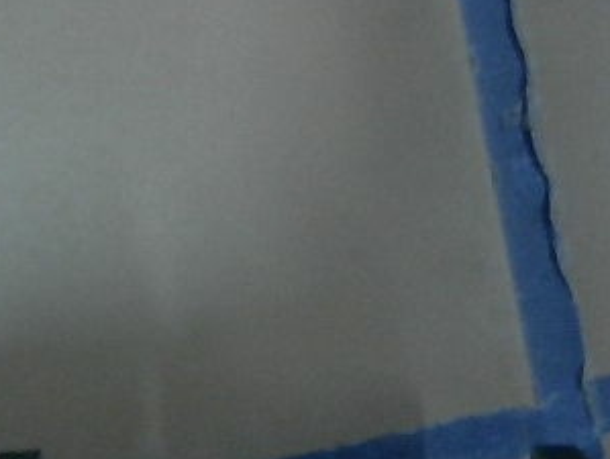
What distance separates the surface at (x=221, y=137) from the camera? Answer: 6.1 inches
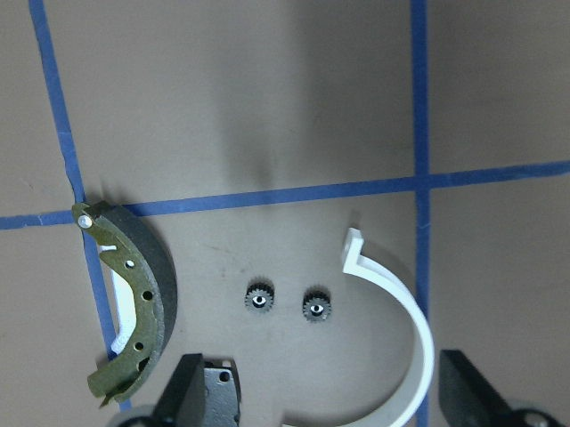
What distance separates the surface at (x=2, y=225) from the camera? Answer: 11.9 inches
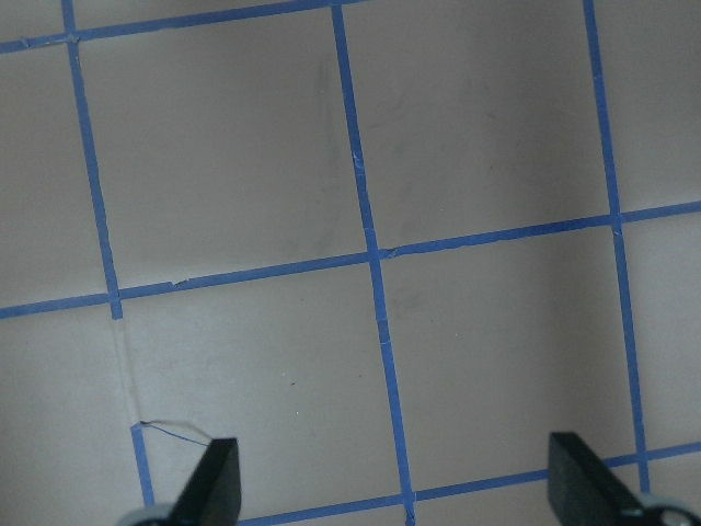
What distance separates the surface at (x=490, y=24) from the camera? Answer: 18.8 inches
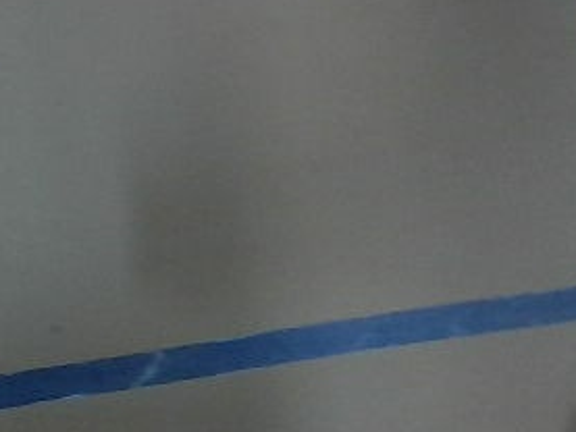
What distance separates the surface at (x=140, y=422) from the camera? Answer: 10.7 inches
